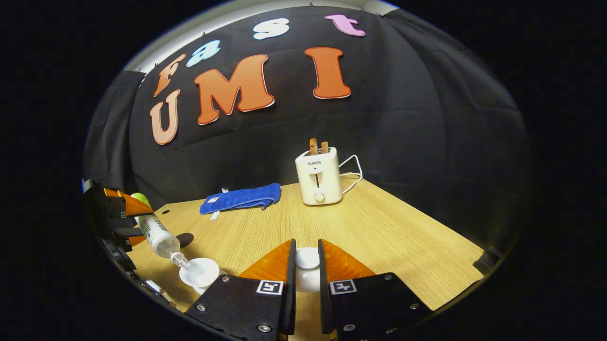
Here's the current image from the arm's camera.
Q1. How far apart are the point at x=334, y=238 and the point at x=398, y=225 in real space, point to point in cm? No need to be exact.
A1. 14 centimeters.

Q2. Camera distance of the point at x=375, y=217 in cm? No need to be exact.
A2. 32 centimeters.

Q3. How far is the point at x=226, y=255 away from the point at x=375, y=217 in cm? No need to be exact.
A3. 35 centimeters.

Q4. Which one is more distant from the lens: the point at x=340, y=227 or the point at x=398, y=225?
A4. The point at x=340, y=227.

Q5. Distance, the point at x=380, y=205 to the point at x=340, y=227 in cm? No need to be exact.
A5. 14 centimeters.

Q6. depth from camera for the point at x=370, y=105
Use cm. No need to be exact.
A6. 56 centimeters.

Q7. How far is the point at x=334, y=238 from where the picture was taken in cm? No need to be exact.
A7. 28 centimeters.

